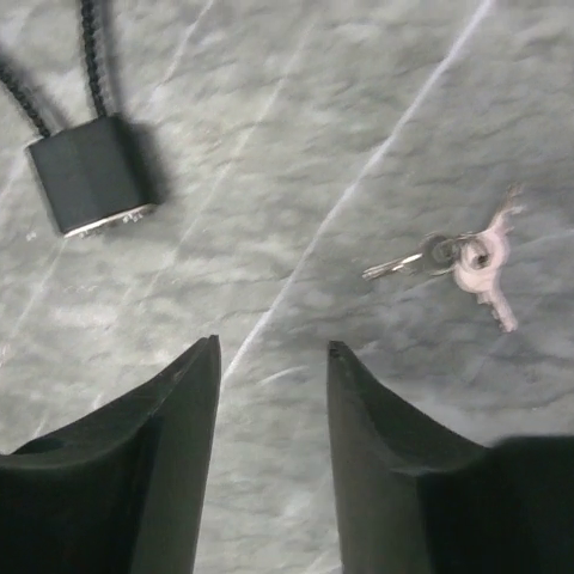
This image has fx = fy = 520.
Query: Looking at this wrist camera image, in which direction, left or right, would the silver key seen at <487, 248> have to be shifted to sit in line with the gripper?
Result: Left
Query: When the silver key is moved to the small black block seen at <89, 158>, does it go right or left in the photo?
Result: Left
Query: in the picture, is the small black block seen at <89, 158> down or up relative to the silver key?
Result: Up
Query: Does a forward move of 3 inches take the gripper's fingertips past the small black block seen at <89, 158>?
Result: Yes
